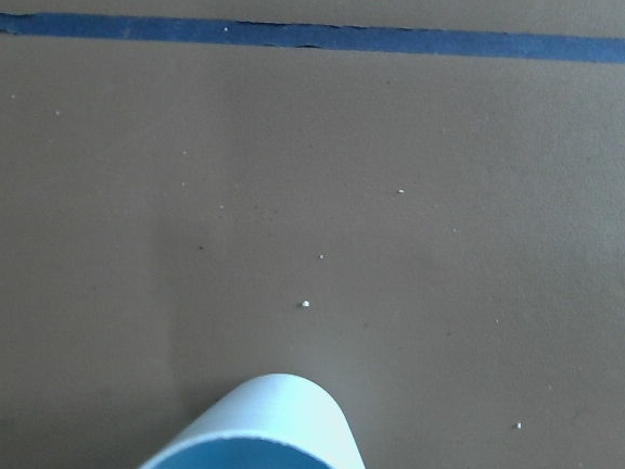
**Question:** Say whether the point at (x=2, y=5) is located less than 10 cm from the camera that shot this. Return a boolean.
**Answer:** False

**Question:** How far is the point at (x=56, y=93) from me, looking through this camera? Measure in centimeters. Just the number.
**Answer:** 21

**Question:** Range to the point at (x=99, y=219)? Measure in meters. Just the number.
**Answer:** 0.21

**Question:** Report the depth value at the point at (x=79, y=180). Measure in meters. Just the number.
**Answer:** 0.21

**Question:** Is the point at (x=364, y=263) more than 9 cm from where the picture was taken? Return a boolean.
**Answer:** True

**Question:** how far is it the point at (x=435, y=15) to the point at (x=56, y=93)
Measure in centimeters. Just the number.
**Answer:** 16

